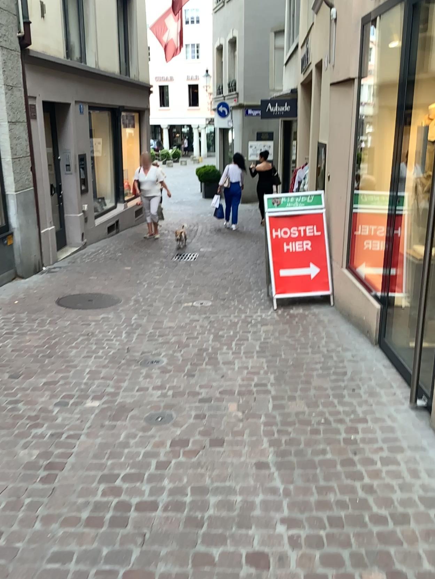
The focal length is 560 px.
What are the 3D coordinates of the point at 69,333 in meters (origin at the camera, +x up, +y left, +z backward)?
(-0.38, 1.29, -4.88)

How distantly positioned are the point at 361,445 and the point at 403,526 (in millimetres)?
635

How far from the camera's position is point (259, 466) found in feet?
9.23

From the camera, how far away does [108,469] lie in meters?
2.84

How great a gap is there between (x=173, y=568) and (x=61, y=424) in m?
1.40

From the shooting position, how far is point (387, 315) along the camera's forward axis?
4263 mm

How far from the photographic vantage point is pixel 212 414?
11.1 ft

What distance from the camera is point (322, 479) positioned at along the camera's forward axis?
2683mm

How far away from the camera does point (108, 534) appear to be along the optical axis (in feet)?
7.70

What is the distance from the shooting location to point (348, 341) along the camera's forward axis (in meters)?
4.48

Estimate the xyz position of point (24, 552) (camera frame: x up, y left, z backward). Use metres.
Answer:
(-1.05, 0.77, -2.25)

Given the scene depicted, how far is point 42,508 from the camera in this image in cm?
253

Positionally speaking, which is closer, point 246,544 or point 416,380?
point 246,544

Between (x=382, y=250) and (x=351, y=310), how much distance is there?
90cm

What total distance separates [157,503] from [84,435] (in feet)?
2.64

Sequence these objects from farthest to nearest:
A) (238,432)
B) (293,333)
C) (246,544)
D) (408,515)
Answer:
(293,333), (238,432), (408,515), (246,544)

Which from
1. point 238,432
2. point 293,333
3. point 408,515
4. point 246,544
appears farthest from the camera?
point 293,333

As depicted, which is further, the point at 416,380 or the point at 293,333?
the point at 293,333

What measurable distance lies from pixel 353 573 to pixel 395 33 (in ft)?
11.0

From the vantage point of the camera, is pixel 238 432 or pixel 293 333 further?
pixel 293 333

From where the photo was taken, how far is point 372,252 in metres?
4.37

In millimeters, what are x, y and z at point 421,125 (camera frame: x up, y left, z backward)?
(925, -1145, -3109)

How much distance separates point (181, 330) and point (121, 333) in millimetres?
522
